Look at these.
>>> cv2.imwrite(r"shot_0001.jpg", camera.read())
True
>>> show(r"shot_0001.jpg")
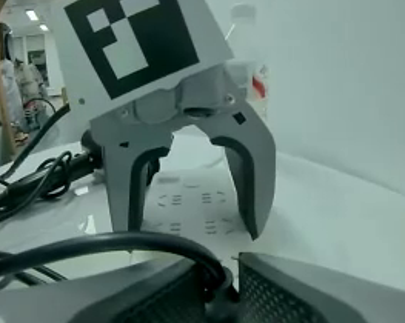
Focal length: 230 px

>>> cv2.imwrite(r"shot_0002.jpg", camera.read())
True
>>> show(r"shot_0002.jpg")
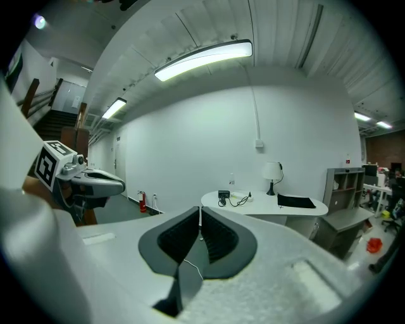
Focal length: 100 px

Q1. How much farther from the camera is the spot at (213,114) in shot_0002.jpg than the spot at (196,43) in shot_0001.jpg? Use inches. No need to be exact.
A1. 46

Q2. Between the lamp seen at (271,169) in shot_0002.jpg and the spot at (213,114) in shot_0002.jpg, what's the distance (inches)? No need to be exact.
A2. 40

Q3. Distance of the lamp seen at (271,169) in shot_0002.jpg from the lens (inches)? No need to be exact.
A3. 33

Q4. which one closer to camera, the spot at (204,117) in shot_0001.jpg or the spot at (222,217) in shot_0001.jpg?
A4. spot at (204,117) in shot_0001.jpg

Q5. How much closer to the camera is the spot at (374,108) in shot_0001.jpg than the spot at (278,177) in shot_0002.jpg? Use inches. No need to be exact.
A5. 22

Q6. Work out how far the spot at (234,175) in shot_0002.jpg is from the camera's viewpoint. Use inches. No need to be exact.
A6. 46

